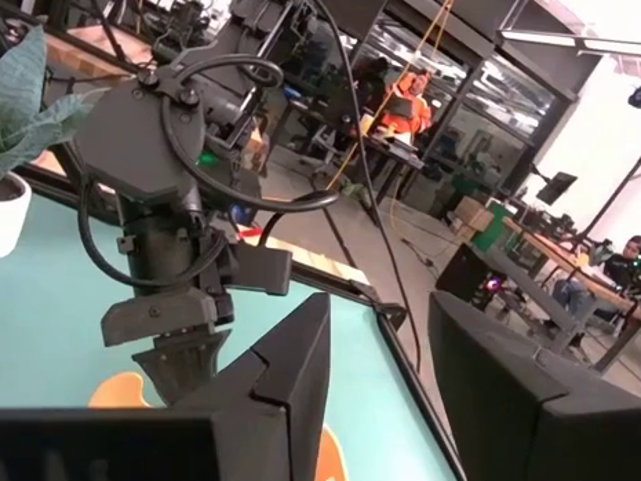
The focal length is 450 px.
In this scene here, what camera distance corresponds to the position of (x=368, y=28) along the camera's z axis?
444.9 cm

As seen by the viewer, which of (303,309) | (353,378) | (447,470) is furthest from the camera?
(353,378)

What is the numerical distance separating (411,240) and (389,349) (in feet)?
12.477

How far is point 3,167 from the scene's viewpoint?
1.571ft

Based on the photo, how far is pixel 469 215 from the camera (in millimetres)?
5335

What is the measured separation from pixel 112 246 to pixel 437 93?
469.3 cm

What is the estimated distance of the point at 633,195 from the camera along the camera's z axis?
3.446m

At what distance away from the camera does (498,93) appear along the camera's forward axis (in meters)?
4.777

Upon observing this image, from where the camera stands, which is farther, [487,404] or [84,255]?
[84,255]

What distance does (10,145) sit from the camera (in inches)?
18.44

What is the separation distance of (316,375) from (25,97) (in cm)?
56.3

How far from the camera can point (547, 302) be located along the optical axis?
3135 millimetres

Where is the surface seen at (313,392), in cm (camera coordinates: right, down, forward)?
(-0.1, 2.7, 8.0)

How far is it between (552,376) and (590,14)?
4941mm

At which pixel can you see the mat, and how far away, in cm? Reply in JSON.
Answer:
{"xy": [378, 394], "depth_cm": 62.3}

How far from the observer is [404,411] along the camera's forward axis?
615 millimetres

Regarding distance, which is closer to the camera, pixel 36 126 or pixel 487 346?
pixel 487 346

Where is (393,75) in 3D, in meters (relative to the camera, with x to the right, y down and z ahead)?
(0.740, -1.659, 4.446)
